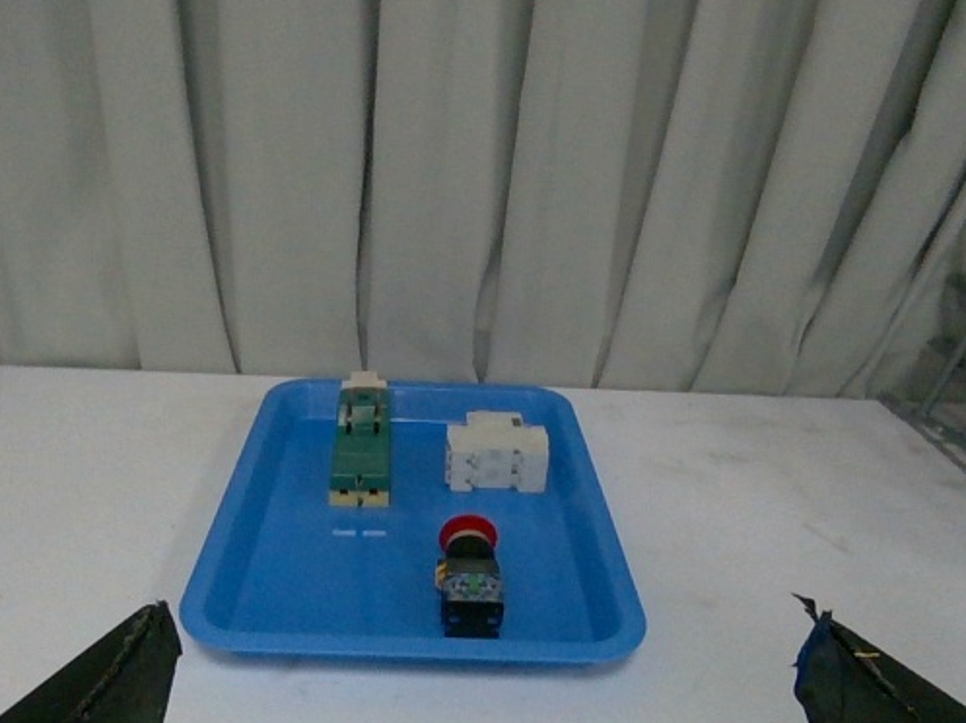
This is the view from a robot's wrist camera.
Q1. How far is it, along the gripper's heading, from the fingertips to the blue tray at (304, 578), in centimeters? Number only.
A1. 31.6

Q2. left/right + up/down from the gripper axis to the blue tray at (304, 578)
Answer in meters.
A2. left by 0.076; down by 0.254

